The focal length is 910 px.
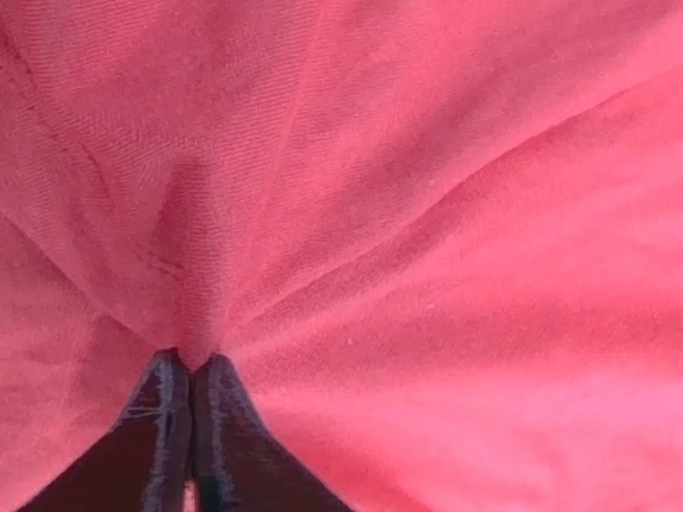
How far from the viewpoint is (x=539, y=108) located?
0.581ft

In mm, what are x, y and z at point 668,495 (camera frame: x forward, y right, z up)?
(254, 84, -63)

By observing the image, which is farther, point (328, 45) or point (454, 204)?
point (454, 204)

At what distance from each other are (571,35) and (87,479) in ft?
0.410

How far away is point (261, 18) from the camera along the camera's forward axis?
145 millimetres

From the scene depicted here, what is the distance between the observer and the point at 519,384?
19.9cm

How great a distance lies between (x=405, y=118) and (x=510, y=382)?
2.57 inches

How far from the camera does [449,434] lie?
203mm

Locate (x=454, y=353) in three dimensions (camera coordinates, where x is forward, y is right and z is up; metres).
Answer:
(0.188, 0.021, -0.019)

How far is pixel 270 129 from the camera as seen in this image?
152 mm

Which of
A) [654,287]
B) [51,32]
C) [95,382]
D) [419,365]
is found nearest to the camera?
[51,32]

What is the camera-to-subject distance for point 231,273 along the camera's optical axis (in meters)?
0.158

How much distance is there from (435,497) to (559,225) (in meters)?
0.070

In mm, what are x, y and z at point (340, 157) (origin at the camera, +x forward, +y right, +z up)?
(161, -1, 17)

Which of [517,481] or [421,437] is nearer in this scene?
[421,437]

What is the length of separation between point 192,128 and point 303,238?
2.9 centimetres

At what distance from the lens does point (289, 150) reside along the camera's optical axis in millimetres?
155

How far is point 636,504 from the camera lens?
25.0 centimetres

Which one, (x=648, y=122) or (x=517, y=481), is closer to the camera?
(x=648, y=122)

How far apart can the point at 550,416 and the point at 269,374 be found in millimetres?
73

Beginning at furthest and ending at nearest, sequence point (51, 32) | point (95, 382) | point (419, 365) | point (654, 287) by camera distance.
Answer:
point (654, 287) → point (419, 365) → point (95, 382) → point (51, 32)

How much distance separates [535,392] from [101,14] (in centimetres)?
12.3

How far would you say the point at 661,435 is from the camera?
9.27 inches
